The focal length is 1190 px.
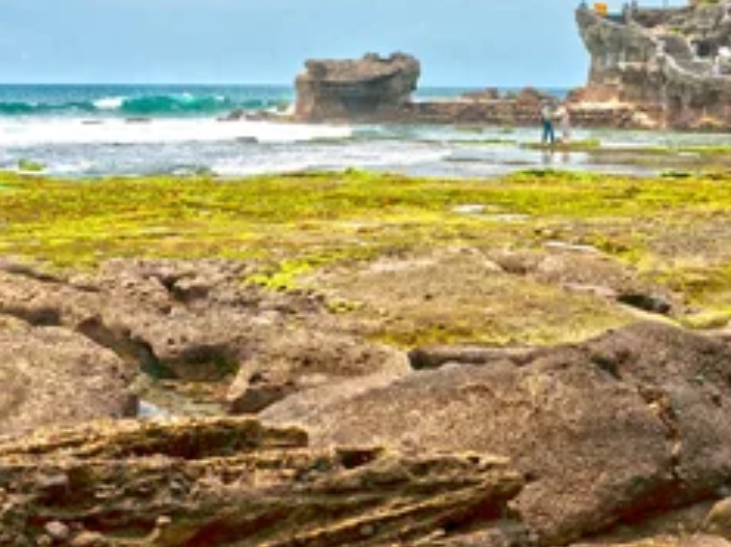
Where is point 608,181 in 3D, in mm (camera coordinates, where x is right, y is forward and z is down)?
(7088, 34256, -2671)

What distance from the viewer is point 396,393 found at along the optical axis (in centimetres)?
914

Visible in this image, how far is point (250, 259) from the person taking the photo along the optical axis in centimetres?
1912

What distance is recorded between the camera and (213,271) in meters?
17.7

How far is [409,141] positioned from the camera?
228 feet

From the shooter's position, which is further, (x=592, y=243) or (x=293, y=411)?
(x=592, y=243)

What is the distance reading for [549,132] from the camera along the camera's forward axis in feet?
196

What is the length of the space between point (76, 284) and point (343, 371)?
21.0 feet

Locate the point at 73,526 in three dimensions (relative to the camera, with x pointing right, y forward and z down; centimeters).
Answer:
(-132, 551, 116)

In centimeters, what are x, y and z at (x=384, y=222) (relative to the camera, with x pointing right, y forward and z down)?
(41, 2457, -105)

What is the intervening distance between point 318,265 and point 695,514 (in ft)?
32.5

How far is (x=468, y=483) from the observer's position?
20.8 feet

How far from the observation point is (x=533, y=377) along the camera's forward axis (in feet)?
29.2

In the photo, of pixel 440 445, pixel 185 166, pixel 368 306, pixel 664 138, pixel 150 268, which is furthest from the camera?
pixel 664 138

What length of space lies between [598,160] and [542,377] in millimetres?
40729

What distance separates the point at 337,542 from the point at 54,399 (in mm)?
6269

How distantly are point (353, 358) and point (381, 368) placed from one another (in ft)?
0.98

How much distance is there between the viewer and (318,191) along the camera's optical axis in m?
31.9

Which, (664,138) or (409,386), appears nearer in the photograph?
(409,386)

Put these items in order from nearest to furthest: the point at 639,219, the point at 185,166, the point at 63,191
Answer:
the point at 639,219 → the point at 63,191 → the point at 185,166

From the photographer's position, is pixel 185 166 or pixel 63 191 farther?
pixel 185 166

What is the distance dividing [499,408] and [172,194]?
2425cm

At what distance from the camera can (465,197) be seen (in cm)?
3001
